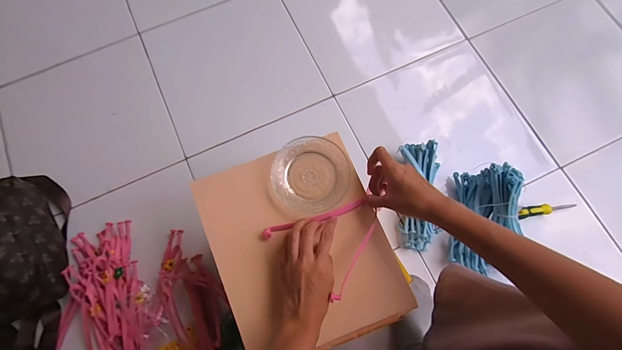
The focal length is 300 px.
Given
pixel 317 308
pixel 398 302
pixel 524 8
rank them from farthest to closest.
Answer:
pixel 524 8, pixel 398 302, pixel 317 308

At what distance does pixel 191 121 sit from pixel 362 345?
86.1 centimetres

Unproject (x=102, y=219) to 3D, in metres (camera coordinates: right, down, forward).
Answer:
(-0.469, 0.101, 0.672)

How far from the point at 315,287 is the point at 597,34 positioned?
1489 mm

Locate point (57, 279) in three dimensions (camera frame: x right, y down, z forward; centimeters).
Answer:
(-49.2, 20.3, 58.1)

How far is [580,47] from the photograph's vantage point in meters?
1.22

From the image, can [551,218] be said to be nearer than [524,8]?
Yes

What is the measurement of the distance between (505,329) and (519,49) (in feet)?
5.18

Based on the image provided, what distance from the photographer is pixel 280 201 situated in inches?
16.99

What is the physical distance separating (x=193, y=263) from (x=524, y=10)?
134.5cm

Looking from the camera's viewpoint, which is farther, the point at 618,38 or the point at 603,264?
the point at 618,38

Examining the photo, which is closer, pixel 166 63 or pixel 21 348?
pixel 21 348

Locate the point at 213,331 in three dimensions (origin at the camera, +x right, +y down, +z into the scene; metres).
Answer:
(-0.192, 0.308, 0.590)

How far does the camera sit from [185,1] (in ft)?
3.03

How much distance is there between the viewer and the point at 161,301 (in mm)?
595

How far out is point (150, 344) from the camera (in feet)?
1.93

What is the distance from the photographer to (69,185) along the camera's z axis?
0.69 metres

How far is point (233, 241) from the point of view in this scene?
0.43m

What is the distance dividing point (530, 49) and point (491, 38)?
0.20 meters

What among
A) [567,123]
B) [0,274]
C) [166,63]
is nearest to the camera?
[0,274]

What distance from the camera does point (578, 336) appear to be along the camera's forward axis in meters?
0.26

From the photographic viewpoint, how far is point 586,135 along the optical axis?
1.40 meters

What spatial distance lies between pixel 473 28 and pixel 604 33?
44.4 cm
